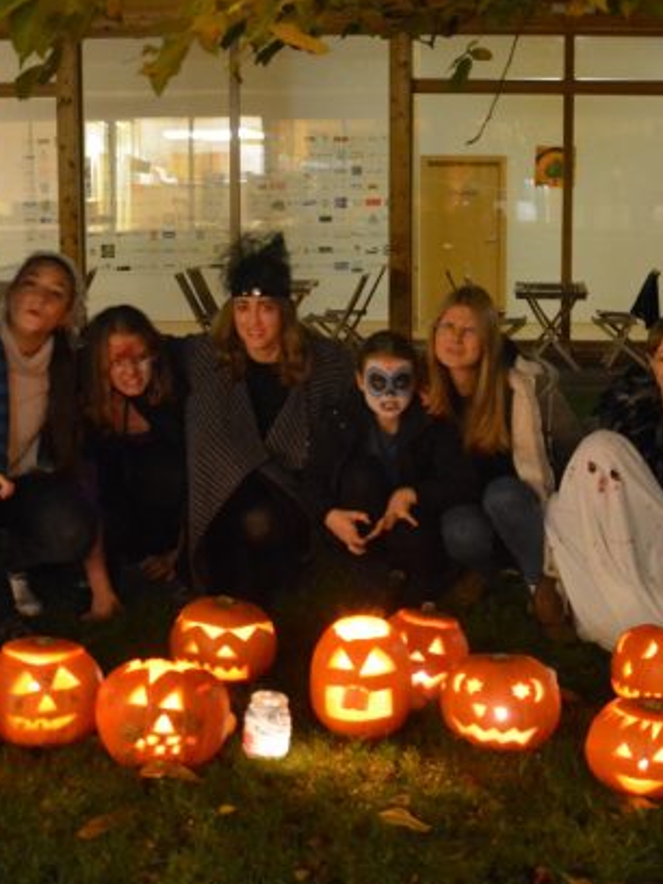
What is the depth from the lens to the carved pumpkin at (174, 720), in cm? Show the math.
Opposite edges: (94, 713), (235, 714)
Real size across the line of sight ≈ 35.0 cm
Size in pixels = √((235 - 94)² + (714 - 713)²) = 141 px
Focal length ≈ 1740 px
Depth = focal length · real size / size in pixels = 1740 · 35.0 / 141 = 431.9 cm
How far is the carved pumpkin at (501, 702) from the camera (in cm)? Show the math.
Opposite edges: (439, 701), (563, 701)
Real size across the line of sight ≈ 32.1 cm
Size in pixels = 563 - 439 = 124 px
Depth = focal length · real size / size in pixels = 1740 · 32.1 / 124 = 450.4 cm
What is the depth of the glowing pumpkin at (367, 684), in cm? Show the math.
Opposite edges: (360, 612), (360, 740)
Real size across the line of sight ≈ 33.7 cm
Size in pixels = 740 - 612 = 128 px
Depth = focal length · real size / size in pixels = 1740 · 33.7 / 128 = 458.1 cm
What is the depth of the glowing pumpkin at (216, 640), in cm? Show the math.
Opposite edges: (168, 640), (277, 640)
Real size across the line of sight ≈ 31.8 cm
Size in pixels = 277 - 168 = 109 px
Depth = focal length · real size / size in pixels = 1740 · 31.8 / 109 = 507.6 cm
